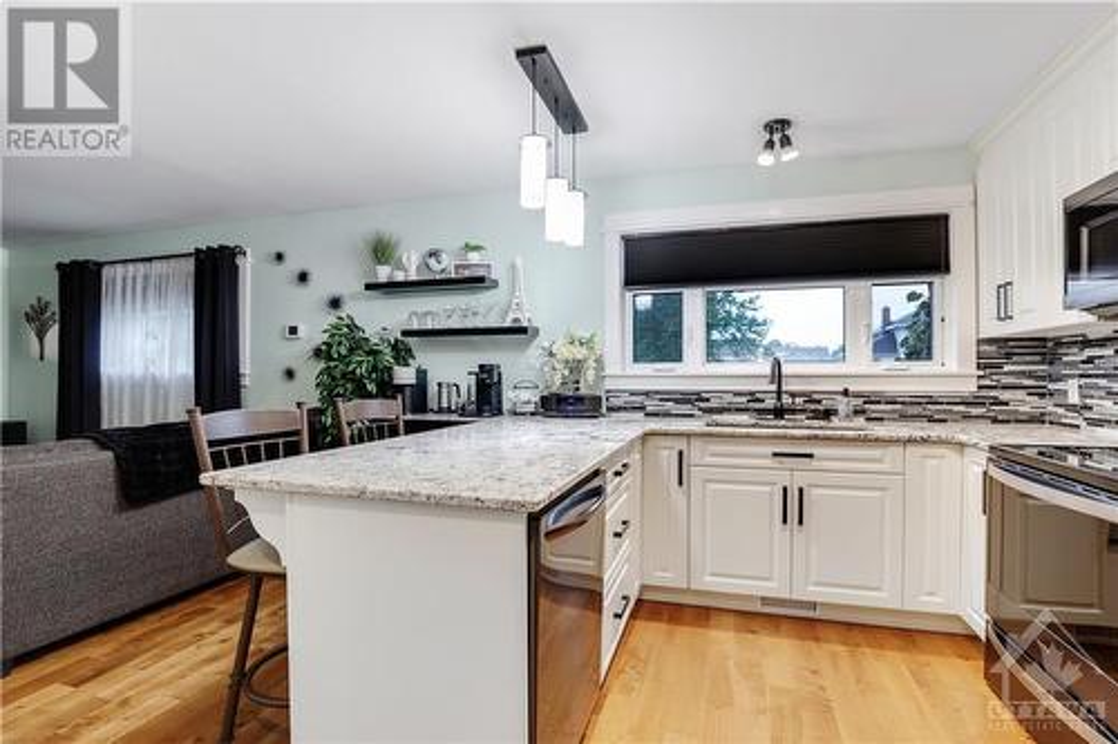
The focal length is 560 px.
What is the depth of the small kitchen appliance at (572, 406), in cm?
313.1
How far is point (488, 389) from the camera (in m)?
3.504
